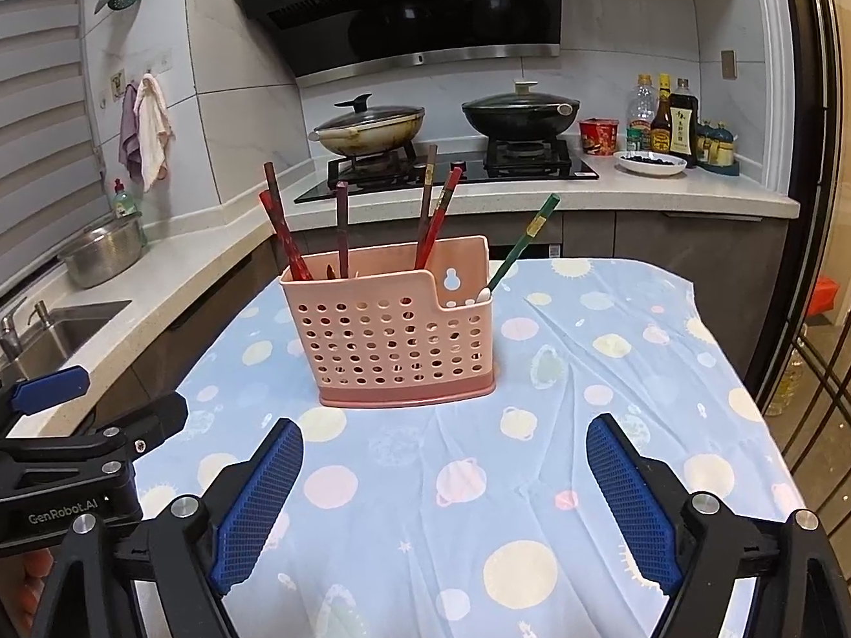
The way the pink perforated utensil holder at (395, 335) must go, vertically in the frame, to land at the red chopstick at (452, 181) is up.
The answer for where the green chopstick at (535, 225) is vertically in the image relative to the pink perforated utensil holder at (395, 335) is up.
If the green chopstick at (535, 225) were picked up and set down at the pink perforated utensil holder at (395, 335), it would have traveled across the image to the left.
